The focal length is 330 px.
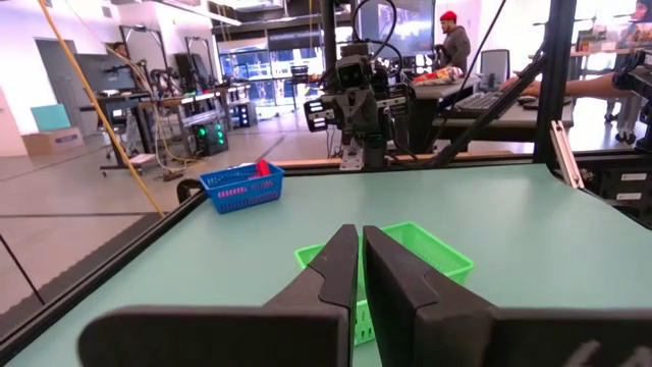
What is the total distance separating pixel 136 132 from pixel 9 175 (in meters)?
1.62

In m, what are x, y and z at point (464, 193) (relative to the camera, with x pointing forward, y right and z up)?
(0.609, 0.251, -0.012)

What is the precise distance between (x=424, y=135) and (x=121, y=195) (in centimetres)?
339.6

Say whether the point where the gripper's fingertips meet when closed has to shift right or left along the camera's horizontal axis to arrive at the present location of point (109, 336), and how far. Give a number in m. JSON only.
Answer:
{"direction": "left", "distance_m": 0.034}

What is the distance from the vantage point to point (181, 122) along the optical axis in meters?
4.56

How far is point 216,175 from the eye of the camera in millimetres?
694

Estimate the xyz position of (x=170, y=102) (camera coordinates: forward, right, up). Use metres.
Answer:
(4.327, -2.084, 1.113)

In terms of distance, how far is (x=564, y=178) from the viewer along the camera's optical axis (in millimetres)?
633

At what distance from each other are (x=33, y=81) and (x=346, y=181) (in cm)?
535.0

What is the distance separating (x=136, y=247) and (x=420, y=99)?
838mm

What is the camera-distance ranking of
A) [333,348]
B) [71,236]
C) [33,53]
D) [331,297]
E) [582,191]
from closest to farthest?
[333,348] → [331,297] → [582,191] → [71,236] → [33,53]

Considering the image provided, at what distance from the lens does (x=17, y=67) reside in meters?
4.09

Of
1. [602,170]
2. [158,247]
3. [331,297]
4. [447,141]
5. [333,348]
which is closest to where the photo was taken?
[333,348]

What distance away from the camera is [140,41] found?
4.46 m

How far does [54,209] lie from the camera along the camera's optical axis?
10.244ft

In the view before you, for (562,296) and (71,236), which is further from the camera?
(71,236)

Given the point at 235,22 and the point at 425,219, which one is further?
the point at 235,22

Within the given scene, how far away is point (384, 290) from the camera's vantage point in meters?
0.08

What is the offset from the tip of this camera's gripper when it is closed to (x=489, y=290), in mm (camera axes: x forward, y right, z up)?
(244, 164, -92)

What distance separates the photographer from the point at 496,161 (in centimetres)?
75.5

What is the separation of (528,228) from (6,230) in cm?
375.7

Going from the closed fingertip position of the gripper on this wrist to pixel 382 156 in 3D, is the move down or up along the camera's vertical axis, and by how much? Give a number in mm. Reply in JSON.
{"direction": "up", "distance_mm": 89}

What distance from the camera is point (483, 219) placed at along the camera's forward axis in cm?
50.9

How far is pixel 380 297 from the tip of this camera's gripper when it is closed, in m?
0.03

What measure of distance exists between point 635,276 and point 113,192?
4103mm

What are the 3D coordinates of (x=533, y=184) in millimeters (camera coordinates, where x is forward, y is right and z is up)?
(623, 390, 5)

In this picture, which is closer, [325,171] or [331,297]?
[331,297]
